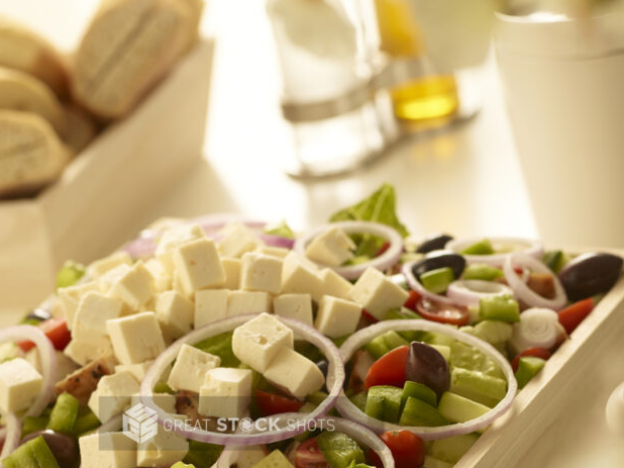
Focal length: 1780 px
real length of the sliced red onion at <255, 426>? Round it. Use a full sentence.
Physically, the sliced red onion at <255, 426> is about 0.07 meters in length.
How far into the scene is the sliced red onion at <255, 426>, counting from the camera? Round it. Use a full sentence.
Looking through the camera, the sliced red onion at <255, 426> is about 0.62 meters away.
